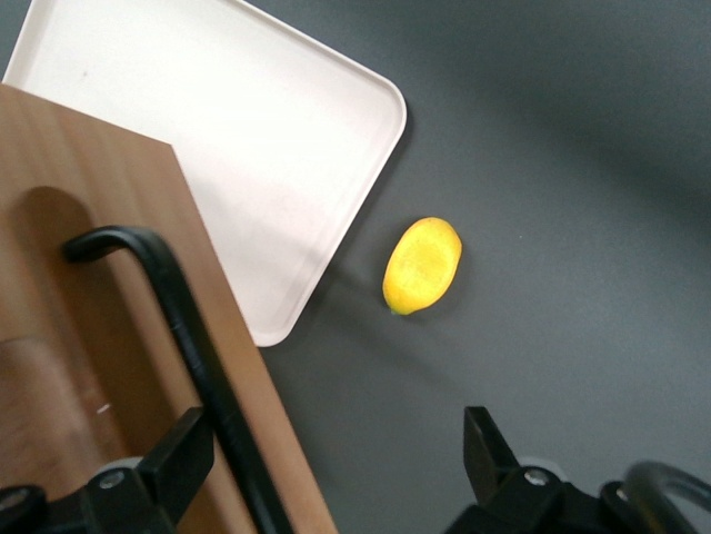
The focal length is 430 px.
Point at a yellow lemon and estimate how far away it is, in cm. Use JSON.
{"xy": [426, 256], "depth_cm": 34.6}
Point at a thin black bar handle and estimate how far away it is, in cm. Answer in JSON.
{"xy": [92, 245], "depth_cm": 15.0}
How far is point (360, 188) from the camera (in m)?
0.385
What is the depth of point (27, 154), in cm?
15.6
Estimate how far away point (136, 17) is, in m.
0.406
